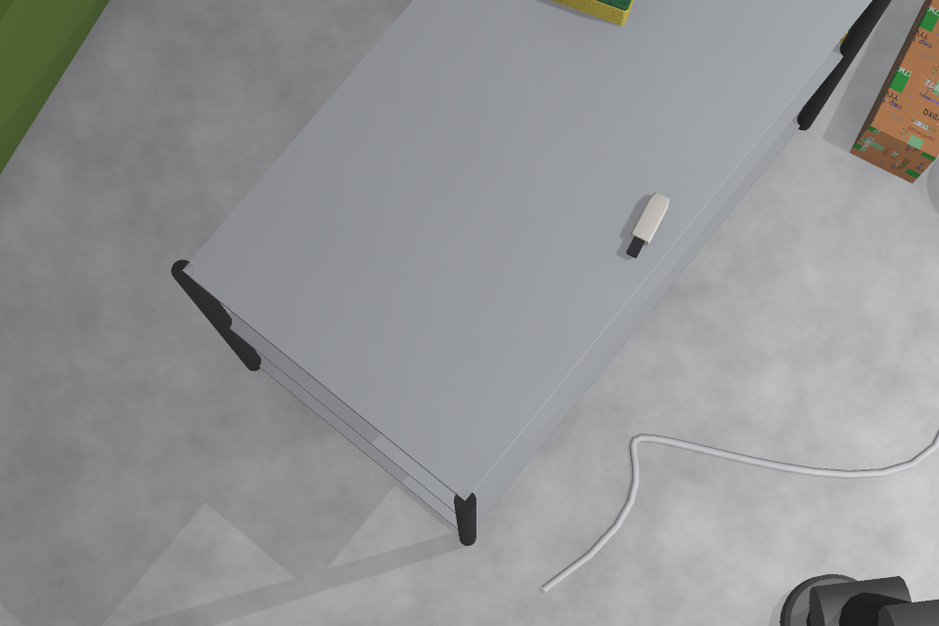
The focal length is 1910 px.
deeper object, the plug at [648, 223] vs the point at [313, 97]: point at [313, 97]
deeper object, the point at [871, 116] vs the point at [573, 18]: point at [871, 116]
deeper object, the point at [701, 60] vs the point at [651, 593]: point at [651, 593]
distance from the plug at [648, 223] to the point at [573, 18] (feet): 0.5
